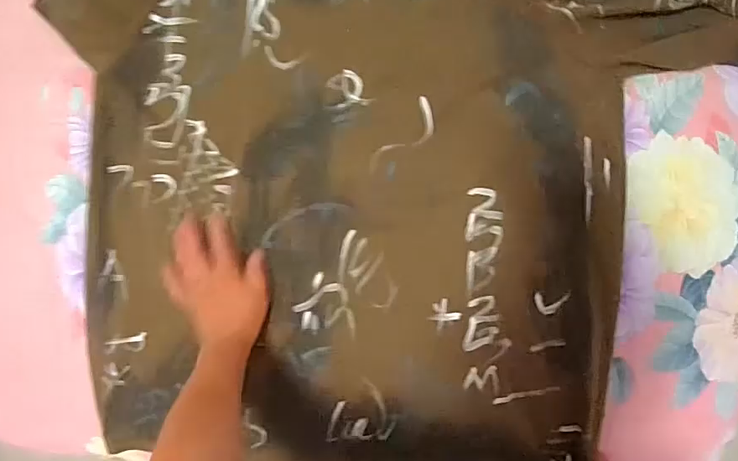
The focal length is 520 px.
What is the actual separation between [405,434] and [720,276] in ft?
1.368

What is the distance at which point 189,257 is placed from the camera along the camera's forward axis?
0.542 metres

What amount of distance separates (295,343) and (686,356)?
46.3cm

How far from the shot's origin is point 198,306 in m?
0.537

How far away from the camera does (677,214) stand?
495 mm

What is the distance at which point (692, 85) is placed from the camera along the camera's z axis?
477 mm

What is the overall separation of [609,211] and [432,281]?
205 mm

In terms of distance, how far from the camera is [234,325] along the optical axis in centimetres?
52.5

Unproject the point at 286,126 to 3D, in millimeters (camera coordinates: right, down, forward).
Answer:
(-87, -114, 542)

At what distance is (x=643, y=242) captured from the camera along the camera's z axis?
50.4 centimetres

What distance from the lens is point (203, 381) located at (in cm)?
42.3

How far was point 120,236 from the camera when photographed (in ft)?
1.848

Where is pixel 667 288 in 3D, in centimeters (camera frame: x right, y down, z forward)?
(33.6, 4.8, 50.6)

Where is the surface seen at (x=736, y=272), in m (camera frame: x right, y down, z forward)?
(0.427, 0.023, 0.485)

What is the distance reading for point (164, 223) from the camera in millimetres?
554

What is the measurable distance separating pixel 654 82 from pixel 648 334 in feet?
0.916

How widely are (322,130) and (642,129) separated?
1.131 ft
